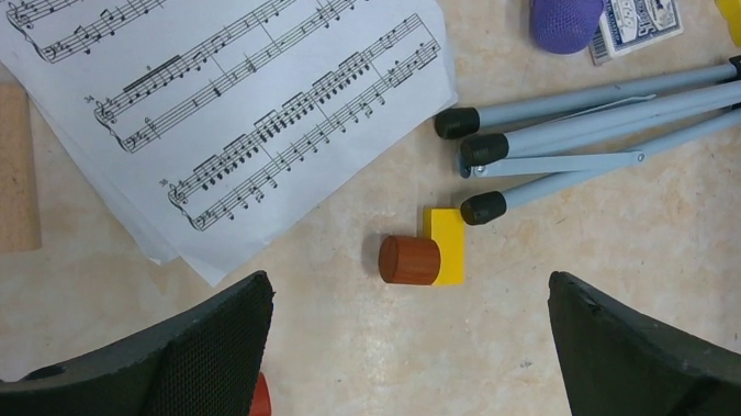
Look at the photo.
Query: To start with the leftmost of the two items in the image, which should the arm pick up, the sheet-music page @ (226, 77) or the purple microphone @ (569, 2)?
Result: the sheet-music page
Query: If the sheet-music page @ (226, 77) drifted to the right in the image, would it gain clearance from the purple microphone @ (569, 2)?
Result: no
